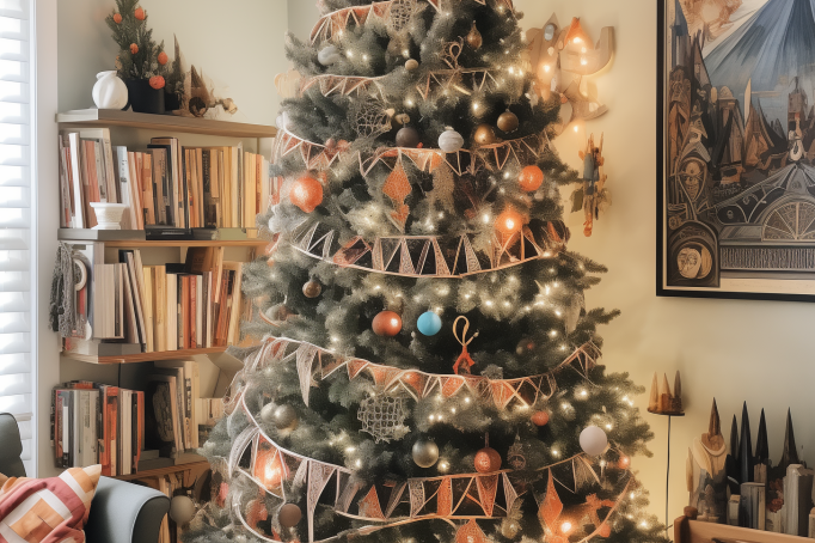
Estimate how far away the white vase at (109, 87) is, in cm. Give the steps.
Edge pixels: (109, 70), (109, 109)
True size ~ 13.5 cm
Size in pixels = 109 - 70 = 39 px
Focal length ~ 1040 px
Distance = focal length * true size / size in pixels = 1040 * 13.5 / 39 = 360.0 cm
